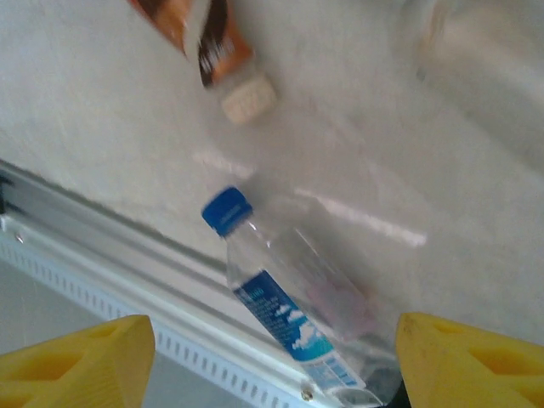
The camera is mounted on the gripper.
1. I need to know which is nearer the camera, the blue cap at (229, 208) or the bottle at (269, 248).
The blue cap.
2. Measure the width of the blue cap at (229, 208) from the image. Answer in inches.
Approximately 1.2 inches.
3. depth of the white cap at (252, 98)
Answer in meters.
Approximately 0.200 meters.
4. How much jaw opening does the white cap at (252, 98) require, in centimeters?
Approximately 2.0 centimeters.
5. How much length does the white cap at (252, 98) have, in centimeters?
Approximately 3.4 centimeters.
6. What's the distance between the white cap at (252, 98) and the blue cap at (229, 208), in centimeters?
Approximately 6.9 centimeters.
